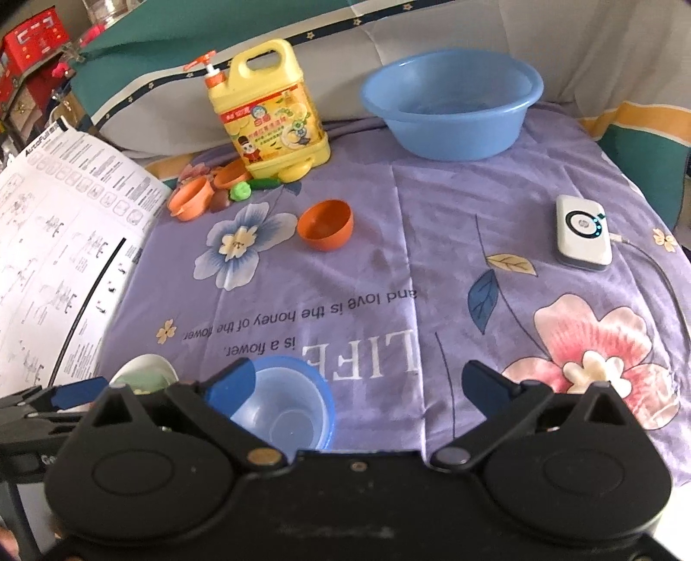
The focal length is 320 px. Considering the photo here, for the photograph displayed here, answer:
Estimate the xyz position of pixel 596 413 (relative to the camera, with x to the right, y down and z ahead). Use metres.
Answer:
(0.068, 0.037, 0.067)

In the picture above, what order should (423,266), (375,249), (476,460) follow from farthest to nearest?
(375,249), (423,266), (476,460)

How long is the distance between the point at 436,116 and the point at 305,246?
0.224 metres

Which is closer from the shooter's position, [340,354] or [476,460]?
[476,460]

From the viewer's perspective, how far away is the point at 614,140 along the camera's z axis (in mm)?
408

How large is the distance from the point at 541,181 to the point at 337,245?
0.898ft

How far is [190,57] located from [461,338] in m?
0.727

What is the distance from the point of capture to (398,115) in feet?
1.156

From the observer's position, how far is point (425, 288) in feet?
0.998

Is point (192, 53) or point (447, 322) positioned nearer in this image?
point (447, 322)

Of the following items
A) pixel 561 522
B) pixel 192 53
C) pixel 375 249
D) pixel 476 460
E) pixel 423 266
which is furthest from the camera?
pixel 192 53

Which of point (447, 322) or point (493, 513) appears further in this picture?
point (447, 322)

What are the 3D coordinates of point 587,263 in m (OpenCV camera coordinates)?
(0.222, -0.020, 0.250)

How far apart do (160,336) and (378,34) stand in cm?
61.0

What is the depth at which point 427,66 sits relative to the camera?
0.466m

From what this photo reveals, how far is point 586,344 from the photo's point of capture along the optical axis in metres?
0.217

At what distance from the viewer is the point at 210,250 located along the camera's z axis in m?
0.454

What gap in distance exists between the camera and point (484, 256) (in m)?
0.306

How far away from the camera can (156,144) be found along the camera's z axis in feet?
1.897

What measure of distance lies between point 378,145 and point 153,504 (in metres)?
0.537

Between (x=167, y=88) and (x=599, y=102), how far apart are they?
87.2 centimetres

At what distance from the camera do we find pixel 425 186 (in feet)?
1.303

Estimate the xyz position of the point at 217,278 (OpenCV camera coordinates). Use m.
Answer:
(-0.190, -0.008, 0.408)
